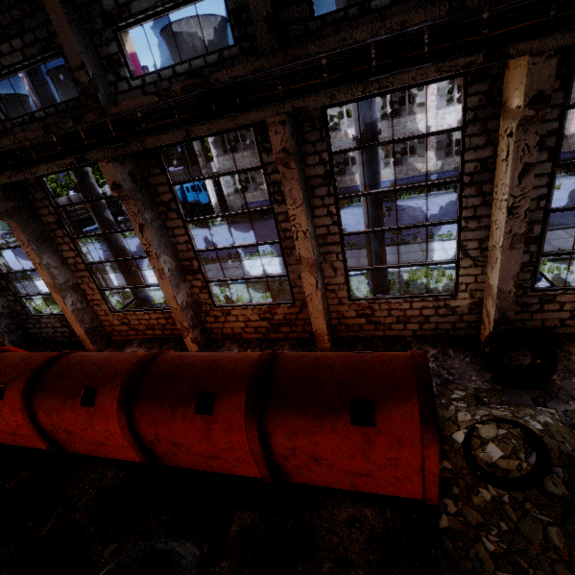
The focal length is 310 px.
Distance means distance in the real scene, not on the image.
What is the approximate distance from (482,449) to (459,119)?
943 inches

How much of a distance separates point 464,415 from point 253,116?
7.53m

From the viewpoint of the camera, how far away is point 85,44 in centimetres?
698

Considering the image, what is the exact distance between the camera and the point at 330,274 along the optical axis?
8.74 m

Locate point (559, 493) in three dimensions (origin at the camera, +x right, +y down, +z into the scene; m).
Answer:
(4.25, 3.22, 4.86)

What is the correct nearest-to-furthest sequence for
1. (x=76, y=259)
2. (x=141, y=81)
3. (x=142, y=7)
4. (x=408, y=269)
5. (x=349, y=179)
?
1. (x=142, y=7)
2. (x=141, y=81)
3. (x=76, y=259)
4. (x=408, y=269)
5. (x=349, y=179)

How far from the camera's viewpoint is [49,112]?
8275 millimetres

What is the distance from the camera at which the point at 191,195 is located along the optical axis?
31.0 m

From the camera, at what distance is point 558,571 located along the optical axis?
4.40 meters

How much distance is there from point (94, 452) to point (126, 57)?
377 inches

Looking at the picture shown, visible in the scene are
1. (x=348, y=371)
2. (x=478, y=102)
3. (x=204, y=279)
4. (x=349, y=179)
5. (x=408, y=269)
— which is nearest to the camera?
(x=348, y=371)

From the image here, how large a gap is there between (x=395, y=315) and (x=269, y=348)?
161 inches

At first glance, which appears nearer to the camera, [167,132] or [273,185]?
[167,132]

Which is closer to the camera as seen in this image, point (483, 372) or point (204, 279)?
point (483, 372)

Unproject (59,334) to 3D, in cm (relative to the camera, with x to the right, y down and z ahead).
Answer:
(-977, 201, 1327)

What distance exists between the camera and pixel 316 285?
26.6ft

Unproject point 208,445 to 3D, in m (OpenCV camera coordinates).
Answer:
(-1.57, 3.16, 6.22)

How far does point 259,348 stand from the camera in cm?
1020

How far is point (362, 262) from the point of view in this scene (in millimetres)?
15203

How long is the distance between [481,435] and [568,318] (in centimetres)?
449

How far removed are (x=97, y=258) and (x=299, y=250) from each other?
2511 cm

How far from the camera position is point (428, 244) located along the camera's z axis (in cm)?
1535

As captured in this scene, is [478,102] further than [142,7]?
No
